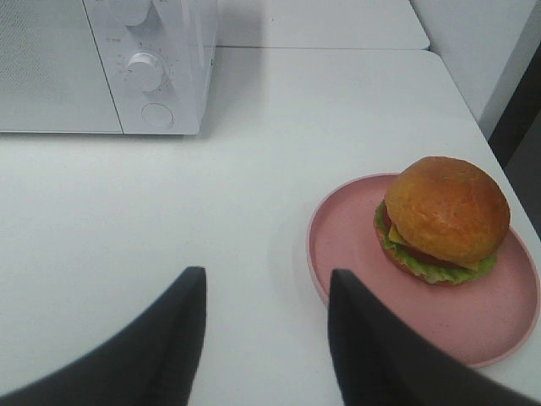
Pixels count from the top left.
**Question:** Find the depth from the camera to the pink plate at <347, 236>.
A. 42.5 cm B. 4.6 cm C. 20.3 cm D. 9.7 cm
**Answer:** A. 42.5 cm

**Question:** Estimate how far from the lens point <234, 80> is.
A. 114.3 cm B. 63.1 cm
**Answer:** B. 63.1 cm

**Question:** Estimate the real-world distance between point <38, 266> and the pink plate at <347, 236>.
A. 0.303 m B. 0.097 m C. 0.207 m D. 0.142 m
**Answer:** A. 0.303 m

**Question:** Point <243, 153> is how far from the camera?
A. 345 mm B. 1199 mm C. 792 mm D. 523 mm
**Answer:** D. 523 mm

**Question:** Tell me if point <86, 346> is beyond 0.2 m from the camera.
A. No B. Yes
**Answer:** B. Yes

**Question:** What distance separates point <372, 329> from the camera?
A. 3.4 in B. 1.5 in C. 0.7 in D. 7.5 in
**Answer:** A. 3.4 in

